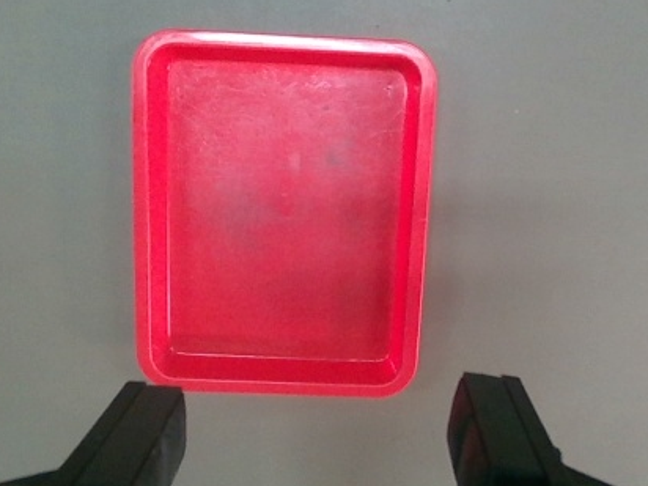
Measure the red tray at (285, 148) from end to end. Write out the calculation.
Real size ~ 33.1 cm
Edges: (268, 392), (286, 37)
Apparent size = sqrt((286 - 268)**2 + (392 - 37)**2) = 355 px
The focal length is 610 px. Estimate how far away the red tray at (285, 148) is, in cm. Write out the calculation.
Depth = focal length * real size / apparent size = 610 * 33.1 / 355 = 56.9 cm
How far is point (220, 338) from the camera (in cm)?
59.7
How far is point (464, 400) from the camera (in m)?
0.147
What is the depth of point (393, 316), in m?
0.592
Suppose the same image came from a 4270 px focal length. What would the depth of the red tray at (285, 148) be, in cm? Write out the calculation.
Depth = focal length * real size / apparent size = 4270 * 33.1 / 355 = 398.1 cm
